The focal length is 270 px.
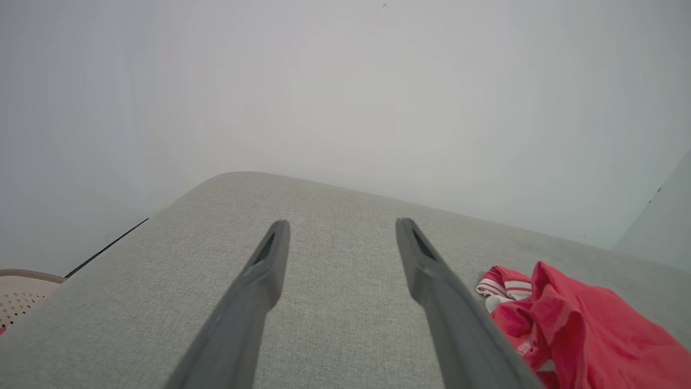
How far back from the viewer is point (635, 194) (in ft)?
2.094

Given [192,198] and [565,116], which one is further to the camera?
[565,116]

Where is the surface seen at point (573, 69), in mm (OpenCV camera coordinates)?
(462, -236, 526)

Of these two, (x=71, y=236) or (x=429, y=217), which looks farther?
(x=71, y=236)

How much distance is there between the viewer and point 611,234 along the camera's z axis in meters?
0.694

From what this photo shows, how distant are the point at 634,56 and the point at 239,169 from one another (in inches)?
35.39

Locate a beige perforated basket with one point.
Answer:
(21, 286)

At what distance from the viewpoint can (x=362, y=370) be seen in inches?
8.34

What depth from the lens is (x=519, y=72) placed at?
53.7 centimetres

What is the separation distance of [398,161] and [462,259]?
1.085ft

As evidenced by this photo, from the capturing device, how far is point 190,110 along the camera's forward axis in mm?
623

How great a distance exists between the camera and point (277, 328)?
0.229 metres

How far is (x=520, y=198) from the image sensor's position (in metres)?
0.665

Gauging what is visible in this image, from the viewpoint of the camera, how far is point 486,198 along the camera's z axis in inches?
26.41

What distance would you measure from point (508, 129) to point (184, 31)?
73.1 centimetres

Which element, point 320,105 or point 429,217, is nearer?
point 429,217

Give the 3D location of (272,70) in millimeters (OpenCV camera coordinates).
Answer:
(-158, -247, 571)

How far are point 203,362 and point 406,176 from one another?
0.635 metres

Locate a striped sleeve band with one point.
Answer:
(505,286)
